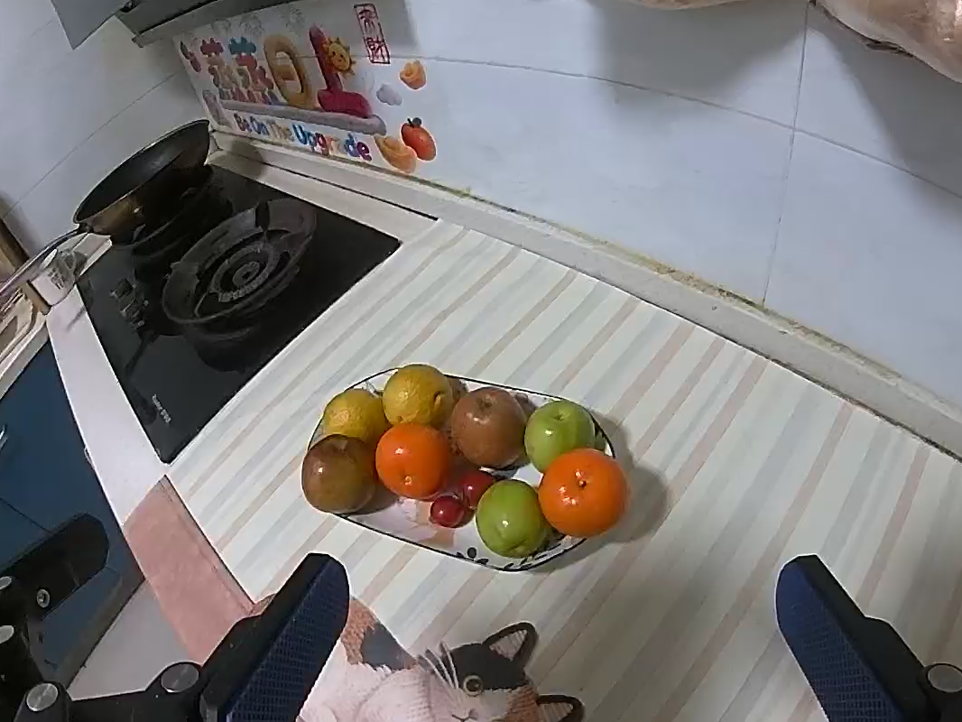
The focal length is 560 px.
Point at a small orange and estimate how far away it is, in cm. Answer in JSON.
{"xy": [411, 458], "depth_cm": 42.4}
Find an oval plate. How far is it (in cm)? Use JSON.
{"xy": [401, 518], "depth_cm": 44.9}
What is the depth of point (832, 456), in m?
0.45
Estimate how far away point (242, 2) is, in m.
0.44
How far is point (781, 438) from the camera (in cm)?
46.6
